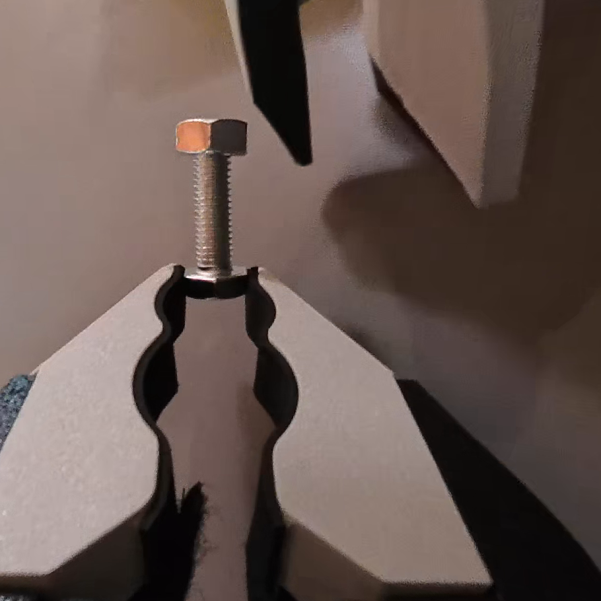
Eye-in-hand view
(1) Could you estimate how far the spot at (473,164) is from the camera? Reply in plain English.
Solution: The camera depth at the spot at (473,164) is 7.8 cm.
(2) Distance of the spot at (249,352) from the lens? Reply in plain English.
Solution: Relative to the camera, the spot at (249,352) sits at a depth of 15.8 cm.
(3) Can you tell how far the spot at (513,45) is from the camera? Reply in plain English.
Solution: The spot at (513,45) lies at roughly 7.1 cm from the camera.
